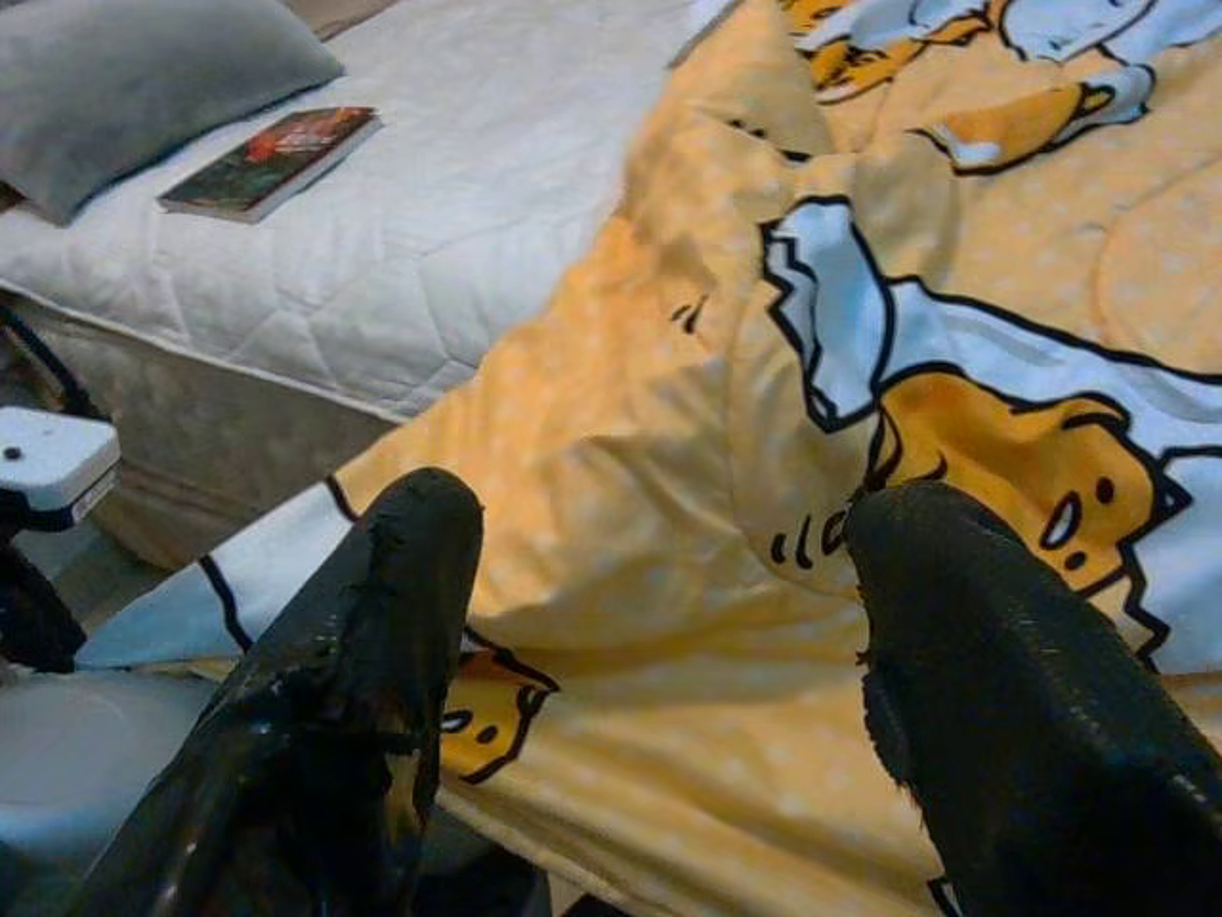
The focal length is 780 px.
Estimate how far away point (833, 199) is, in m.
0.370
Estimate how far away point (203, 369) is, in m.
0.760
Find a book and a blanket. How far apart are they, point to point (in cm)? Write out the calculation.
Book: pixel (291, 153), depth ≈ 80.5 cm
Blanket: pixel (905, 249), depth ≈ 39.5 cm
Offset in the image plane ≈ 52.8 cm
Depth offset = 80.5 - 39.5 = 41.0 cm
Distance = sqrt(offset in the image plane^2 + depth offset^2) = sqrt(52.8^2 + 41.0^2) = 66.8 cm
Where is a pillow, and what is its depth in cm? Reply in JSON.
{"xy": [111, 81], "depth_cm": 85.3}
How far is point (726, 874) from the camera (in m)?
0.328
